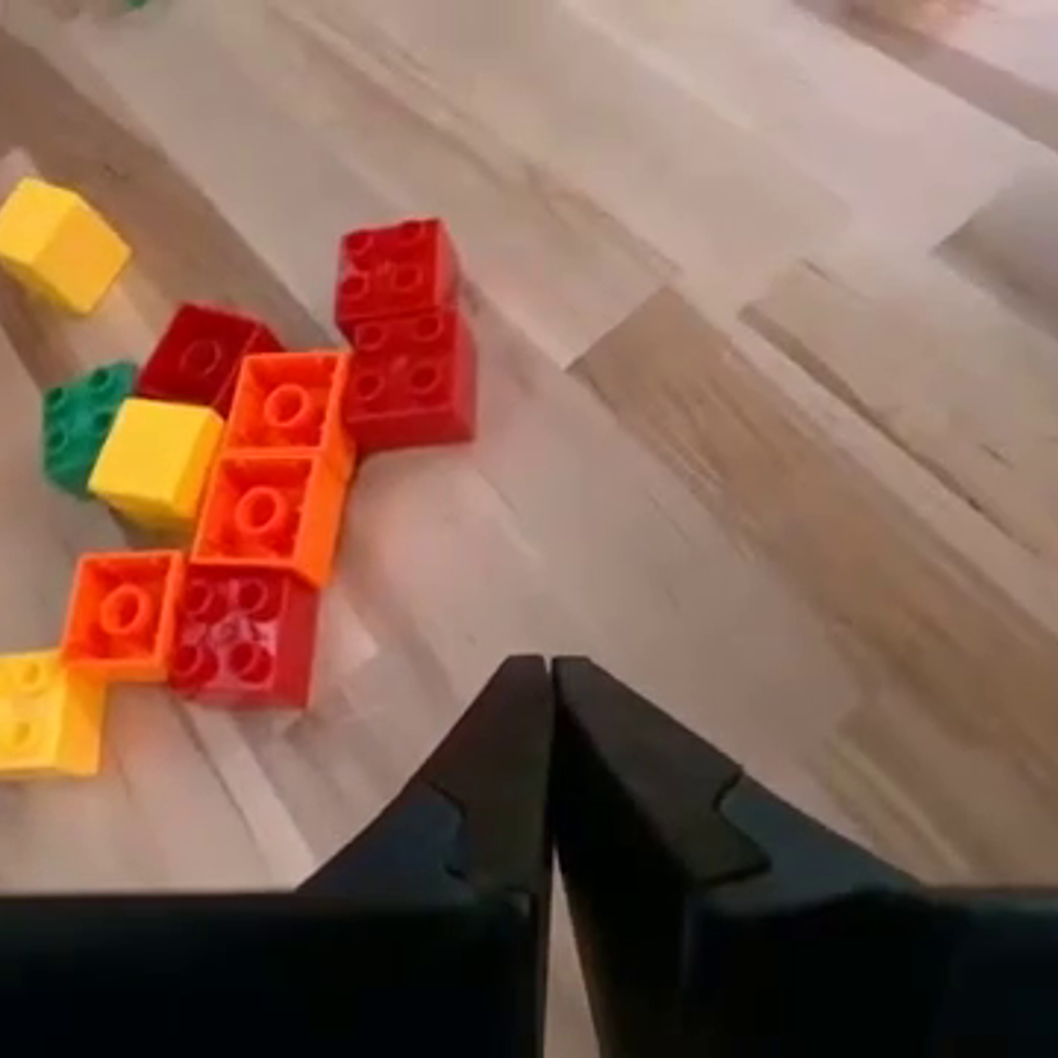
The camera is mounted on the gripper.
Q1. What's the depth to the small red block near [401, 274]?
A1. 273 millimetres.

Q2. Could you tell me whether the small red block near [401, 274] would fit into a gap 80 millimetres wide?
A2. Yes.

